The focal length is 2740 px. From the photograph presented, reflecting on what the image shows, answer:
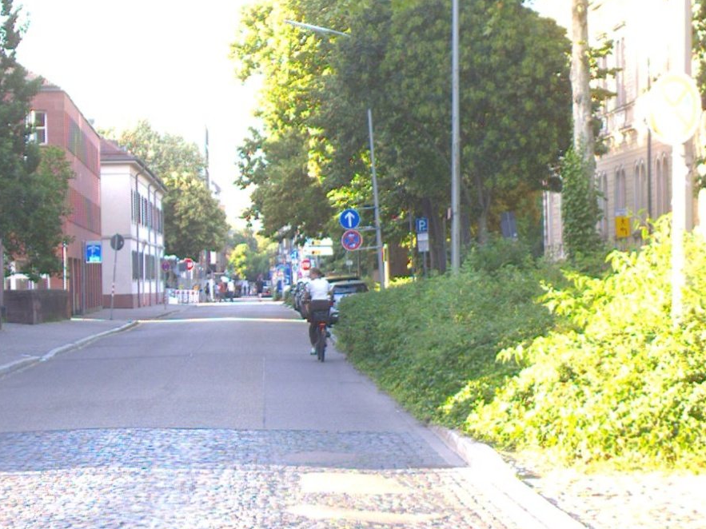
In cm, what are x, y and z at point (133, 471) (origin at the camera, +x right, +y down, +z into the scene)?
(-163, 153, 2033)

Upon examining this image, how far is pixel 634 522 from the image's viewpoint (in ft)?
52.9

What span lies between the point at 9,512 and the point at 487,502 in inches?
129

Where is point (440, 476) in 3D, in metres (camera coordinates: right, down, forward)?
(0.65, 1.57, 20.38)

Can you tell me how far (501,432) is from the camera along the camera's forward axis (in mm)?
23590

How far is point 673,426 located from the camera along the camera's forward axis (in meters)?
21.0

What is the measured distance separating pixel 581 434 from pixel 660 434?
2.85 ft

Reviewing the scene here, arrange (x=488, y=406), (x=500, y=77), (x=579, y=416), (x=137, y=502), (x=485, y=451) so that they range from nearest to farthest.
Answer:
(x=137, y=502) → (x=579, y=416) → (x=485, y=451) → (x=488, y=406) → (x=500, y=77)

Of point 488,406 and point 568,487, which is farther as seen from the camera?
point 488,406

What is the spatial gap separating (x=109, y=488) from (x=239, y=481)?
52.3 inches

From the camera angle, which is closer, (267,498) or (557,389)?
(267,498)

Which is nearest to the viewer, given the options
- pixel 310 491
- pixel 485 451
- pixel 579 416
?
pixel 310 491

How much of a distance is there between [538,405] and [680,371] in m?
2.21

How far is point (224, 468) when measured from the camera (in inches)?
819

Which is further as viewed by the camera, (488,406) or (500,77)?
(500,77)

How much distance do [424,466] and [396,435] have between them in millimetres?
4052

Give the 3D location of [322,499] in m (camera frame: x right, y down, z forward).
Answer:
(-0.20, 1.54, 18.12)

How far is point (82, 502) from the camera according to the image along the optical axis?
1732 cm

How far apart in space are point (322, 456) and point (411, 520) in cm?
564

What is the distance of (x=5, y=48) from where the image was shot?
6934cm

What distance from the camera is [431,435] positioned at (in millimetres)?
25578

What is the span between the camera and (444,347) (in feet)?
104

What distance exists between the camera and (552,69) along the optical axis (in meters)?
60.5
